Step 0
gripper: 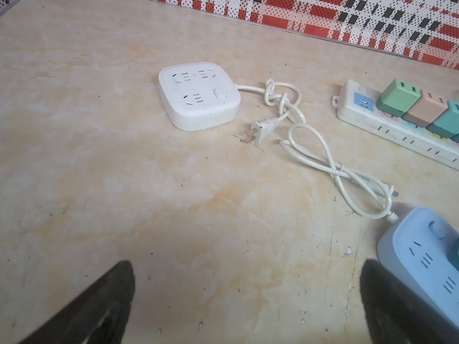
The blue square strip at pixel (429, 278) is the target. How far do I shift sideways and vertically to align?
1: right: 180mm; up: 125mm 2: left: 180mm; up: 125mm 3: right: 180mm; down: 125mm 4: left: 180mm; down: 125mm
3: right: 180mm; down: 125mm
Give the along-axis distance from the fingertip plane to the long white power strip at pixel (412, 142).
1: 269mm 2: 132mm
1: 269mm
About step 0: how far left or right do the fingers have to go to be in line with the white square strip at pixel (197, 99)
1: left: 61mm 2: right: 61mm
1: left: 61mm
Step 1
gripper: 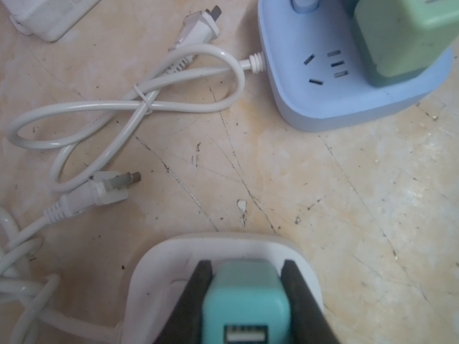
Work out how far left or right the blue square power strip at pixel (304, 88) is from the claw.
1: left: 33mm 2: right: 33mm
2: right: 33mm
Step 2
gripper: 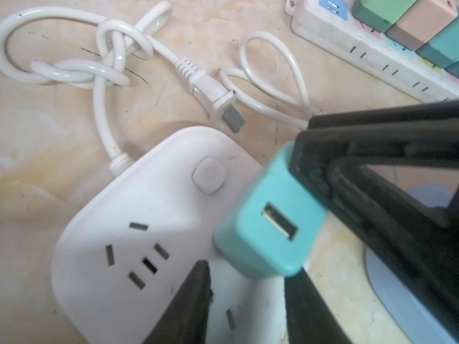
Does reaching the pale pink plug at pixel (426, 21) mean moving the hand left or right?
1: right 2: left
1: right
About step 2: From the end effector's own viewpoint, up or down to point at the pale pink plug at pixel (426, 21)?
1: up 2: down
1: up
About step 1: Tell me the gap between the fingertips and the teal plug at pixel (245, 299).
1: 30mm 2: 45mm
1: 30mm
